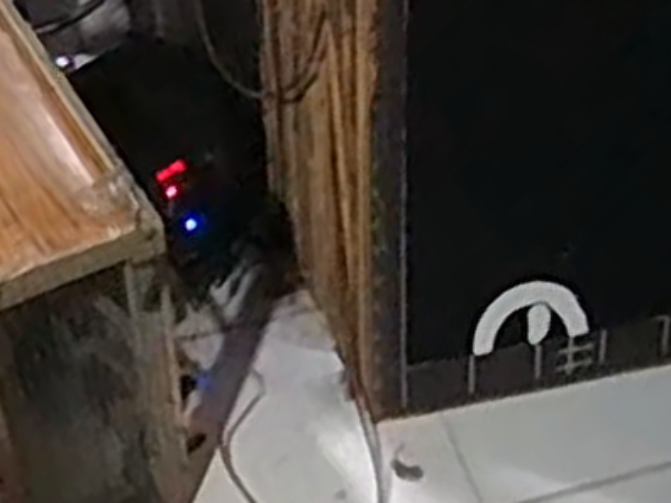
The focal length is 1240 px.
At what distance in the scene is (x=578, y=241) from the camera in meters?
1.67

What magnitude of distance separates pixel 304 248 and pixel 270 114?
209mm

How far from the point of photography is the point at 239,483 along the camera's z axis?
170.8 cm

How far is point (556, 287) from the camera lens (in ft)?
5.67

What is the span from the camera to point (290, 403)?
1.80 metres

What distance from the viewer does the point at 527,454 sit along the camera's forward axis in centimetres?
178.9

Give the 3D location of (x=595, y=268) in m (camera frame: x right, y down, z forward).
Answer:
(0.355, 0.022, 1.703)

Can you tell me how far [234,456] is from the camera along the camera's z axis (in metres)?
1.73

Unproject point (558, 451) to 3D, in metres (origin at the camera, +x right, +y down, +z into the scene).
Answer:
(0.318, 0.283, 1.797)

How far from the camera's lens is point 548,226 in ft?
5.45

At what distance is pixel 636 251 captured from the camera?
1.68 m

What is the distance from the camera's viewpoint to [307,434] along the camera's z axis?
69.85 inches

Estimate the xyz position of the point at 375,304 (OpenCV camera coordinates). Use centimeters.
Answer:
(5.4, 7.0, 168.8)
